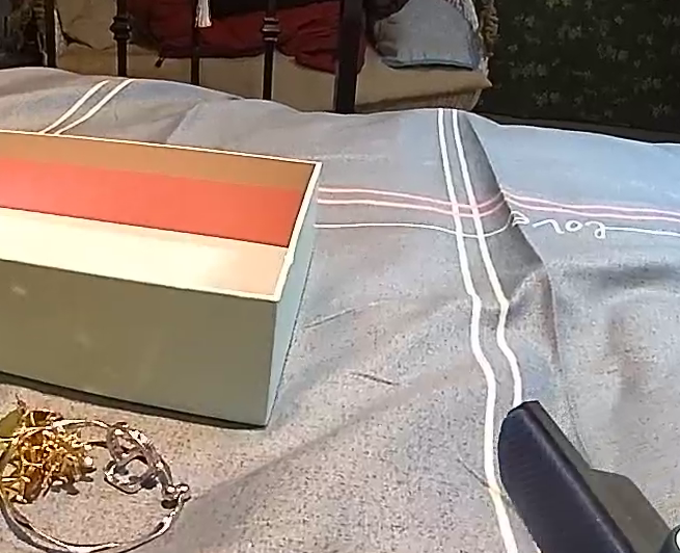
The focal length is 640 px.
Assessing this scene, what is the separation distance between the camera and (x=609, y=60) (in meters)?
2.371

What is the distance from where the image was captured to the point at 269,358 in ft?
0.647

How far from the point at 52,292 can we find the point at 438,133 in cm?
39.1

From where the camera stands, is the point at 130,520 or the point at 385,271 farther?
the point at 385,271

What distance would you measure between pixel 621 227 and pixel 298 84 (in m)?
1.132

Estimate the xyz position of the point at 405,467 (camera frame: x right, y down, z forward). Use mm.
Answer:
(21, 59, 191)

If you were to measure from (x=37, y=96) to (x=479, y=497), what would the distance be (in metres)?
0.452

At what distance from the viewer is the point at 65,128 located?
45.0cm

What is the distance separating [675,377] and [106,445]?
0.229m

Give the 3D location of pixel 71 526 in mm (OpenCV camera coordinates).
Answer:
(-72, 72, 158)

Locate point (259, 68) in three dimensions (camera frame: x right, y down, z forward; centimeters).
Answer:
(-17.6, -46.8, 138.0)

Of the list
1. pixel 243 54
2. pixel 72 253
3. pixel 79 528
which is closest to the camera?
pixel 79 528

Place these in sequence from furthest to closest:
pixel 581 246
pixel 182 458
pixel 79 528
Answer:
pixel 581 246
pixel 182 458
pixel 79 528

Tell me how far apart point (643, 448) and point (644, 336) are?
0.077 m

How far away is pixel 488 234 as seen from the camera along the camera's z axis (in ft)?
1.206

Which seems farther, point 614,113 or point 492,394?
point 614,113

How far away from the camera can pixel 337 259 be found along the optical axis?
326 mm

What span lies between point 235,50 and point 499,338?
124.5cm

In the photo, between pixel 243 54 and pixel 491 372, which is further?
pixel 243 54

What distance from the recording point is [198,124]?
1.558 feet

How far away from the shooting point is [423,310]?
0.278 m

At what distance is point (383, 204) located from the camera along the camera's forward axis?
1.281ft

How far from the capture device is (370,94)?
1.431 m
